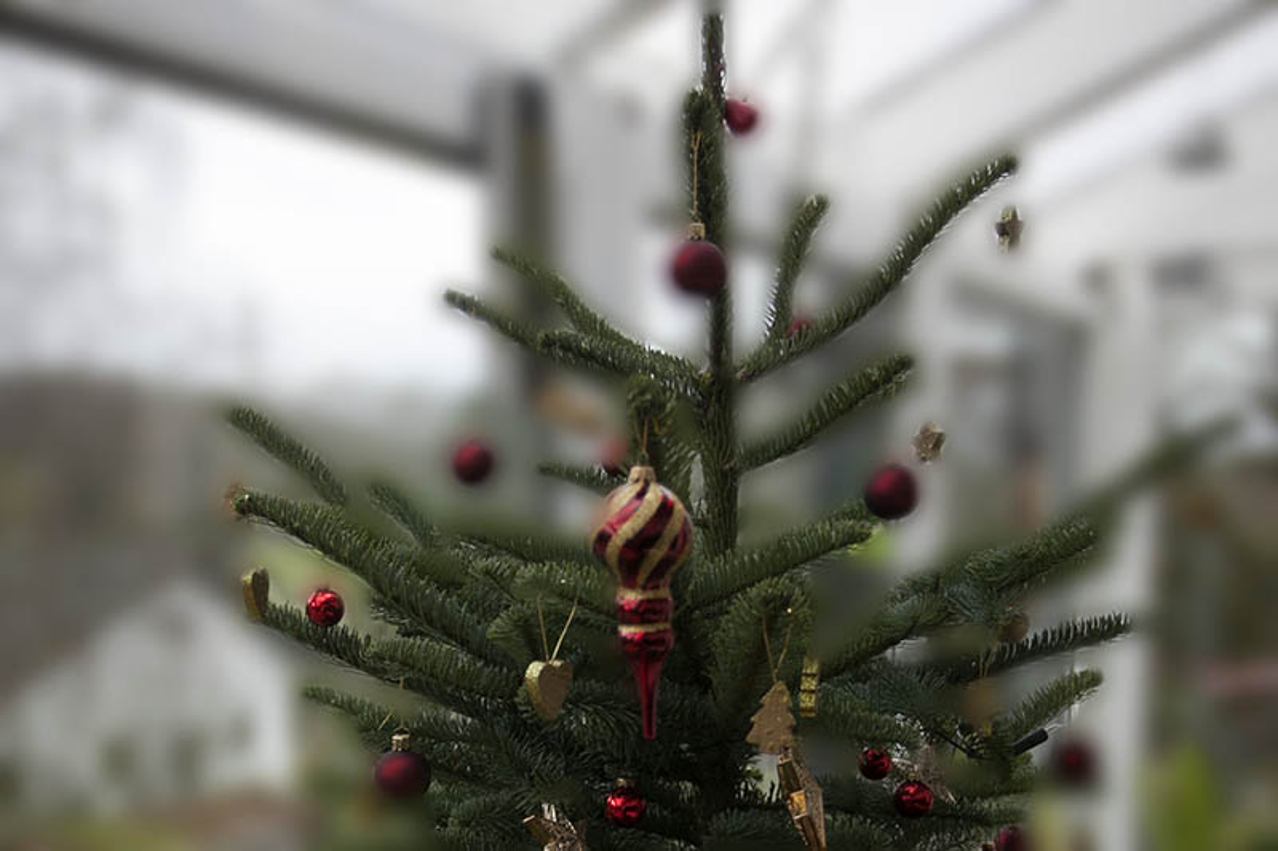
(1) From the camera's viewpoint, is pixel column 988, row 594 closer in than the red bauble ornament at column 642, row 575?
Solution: No
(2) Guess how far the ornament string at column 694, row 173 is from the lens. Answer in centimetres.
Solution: 87 centimetres
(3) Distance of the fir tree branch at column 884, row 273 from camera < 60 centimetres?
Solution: No
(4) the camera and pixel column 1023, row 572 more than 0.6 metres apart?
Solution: Yes
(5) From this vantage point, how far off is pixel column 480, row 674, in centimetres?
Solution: 83 centimetres
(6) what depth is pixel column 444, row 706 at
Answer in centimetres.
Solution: 90 centimetres
